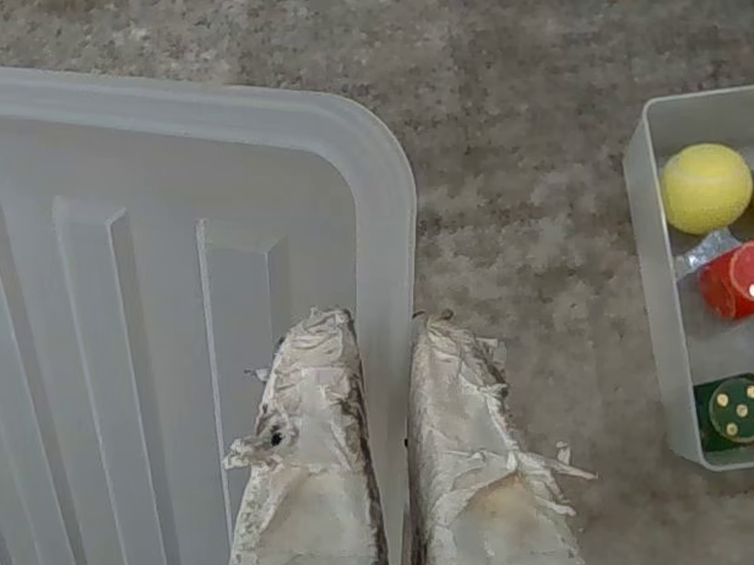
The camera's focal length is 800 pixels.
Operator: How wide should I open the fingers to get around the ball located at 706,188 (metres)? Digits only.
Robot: 0.063
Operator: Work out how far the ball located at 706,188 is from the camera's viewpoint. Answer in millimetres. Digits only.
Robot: 572
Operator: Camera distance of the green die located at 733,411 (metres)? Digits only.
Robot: 0.565
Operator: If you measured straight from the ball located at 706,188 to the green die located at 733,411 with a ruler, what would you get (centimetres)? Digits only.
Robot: 16.2
